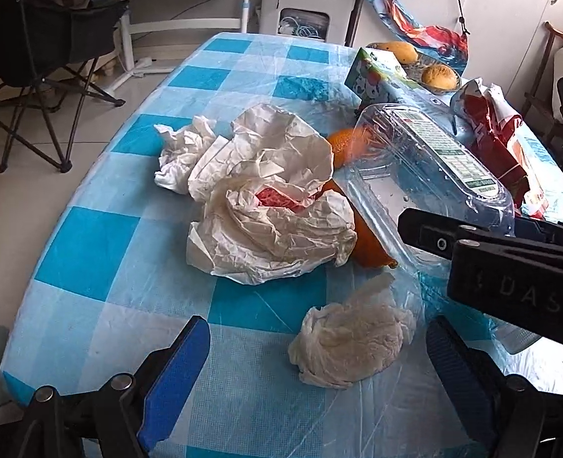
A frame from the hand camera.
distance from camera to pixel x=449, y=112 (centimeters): 21
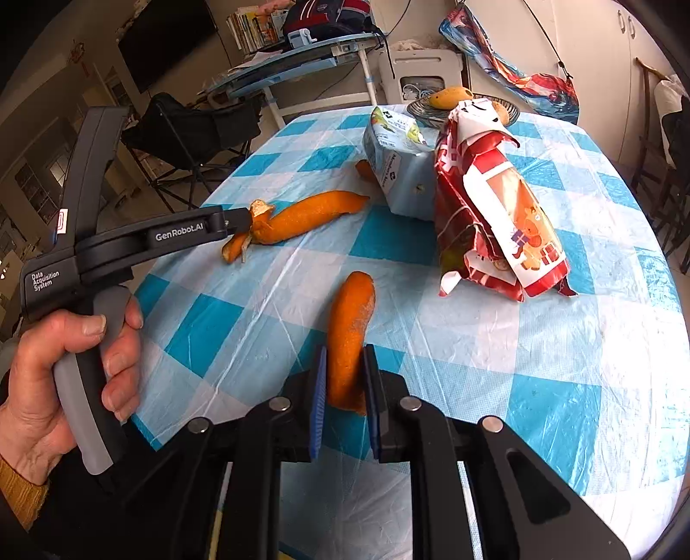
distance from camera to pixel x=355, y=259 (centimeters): 17
